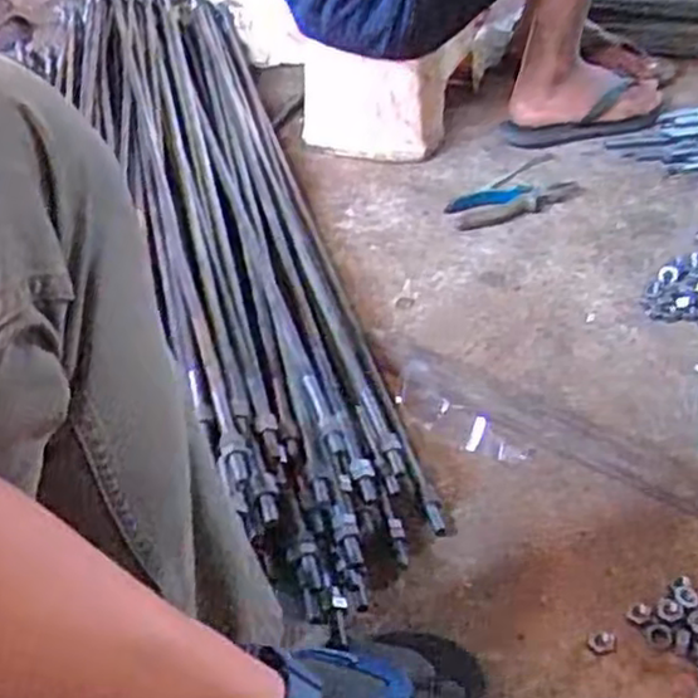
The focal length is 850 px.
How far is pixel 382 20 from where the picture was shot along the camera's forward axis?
1056 millimetres

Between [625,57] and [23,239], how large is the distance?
1.235 metres

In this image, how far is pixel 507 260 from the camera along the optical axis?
1037mm

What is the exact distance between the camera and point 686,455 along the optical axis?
78.9 cm

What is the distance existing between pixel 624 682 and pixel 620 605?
2.49 inches

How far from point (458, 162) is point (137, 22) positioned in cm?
65.3

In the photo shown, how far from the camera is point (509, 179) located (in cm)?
114.7

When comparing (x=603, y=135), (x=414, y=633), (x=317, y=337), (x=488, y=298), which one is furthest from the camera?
(x=603, y=135)

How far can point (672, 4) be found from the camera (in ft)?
4.846

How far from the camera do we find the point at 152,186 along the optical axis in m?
1.014

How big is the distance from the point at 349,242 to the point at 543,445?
1.314 ft

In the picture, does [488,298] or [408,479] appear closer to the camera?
[408,479]

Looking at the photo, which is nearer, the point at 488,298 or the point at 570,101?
the point at 488,298

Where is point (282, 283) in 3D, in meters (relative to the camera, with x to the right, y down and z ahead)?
(-0.073, -0.071, 0.941)

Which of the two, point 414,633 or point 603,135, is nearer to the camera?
point 414,633

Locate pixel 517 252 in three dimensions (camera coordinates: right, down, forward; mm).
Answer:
(204, -117, 1046)

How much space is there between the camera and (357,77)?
1533mm

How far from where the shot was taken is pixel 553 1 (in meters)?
1.232

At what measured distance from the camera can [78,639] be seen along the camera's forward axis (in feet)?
0.933

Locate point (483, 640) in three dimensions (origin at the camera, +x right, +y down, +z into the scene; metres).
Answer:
(0.105, 0.227, 0.654)

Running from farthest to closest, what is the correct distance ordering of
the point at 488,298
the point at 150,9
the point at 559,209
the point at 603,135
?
the point at 150,9 > the point at 603,135 > the point at 559,209 > the point at 488,298

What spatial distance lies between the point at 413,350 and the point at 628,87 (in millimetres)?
598

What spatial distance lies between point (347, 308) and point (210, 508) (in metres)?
0.499
